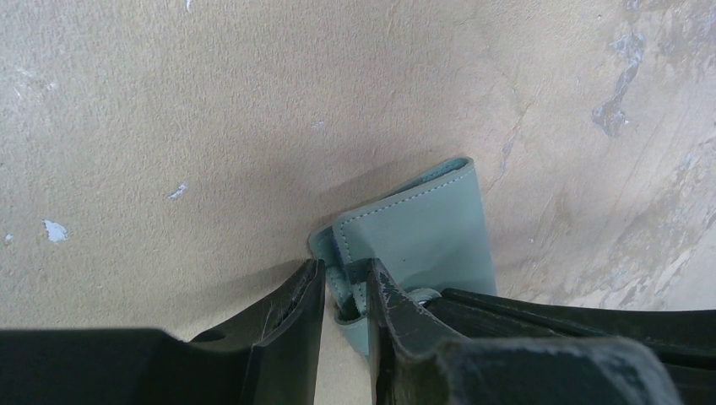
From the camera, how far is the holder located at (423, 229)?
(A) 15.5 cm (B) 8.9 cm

(A) 15.5 cm

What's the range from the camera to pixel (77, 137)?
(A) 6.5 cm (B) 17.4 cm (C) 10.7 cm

(C) 10.7 cm

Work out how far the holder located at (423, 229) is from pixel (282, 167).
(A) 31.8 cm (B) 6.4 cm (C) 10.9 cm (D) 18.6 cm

(B) 6.4 cm

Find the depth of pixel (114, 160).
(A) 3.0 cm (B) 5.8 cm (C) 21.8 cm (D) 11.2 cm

(D) 11.2 cm

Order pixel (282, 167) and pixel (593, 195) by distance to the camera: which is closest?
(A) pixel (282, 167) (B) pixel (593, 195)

(A) pixel (282, 167)

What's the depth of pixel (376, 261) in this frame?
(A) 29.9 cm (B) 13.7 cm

(B) 13.7 cm

